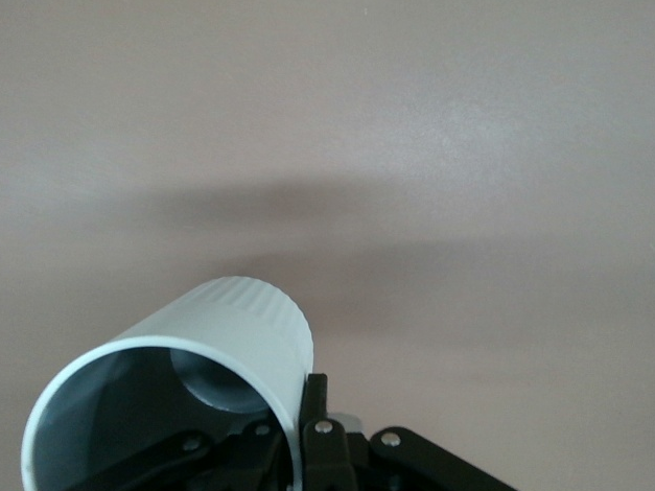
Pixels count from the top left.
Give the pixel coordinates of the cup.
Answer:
<224, 330>
